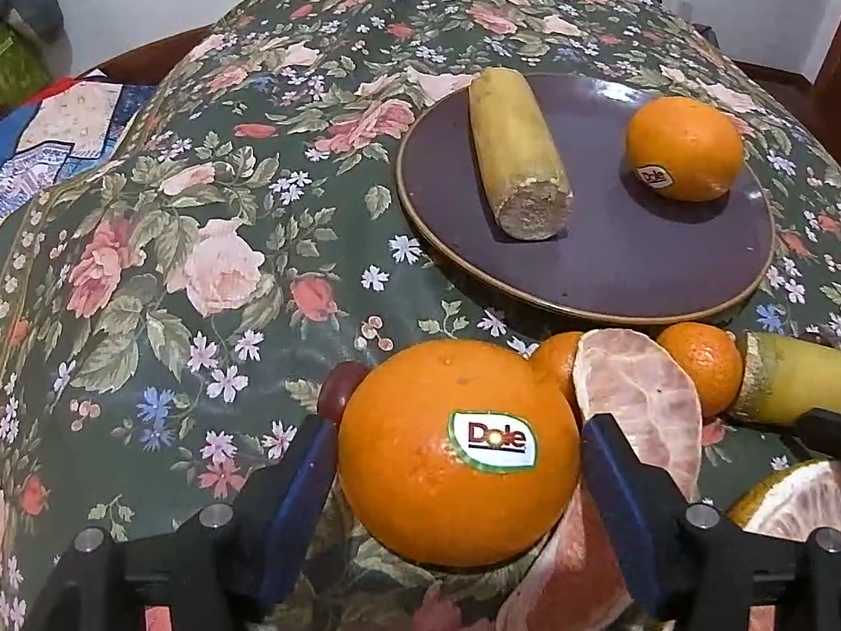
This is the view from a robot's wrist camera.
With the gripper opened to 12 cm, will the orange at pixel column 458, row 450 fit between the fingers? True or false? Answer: true
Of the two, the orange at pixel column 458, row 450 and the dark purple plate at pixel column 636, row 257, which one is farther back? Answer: the dark purple plate
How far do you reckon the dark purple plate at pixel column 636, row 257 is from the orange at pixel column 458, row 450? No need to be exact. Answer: 6 in
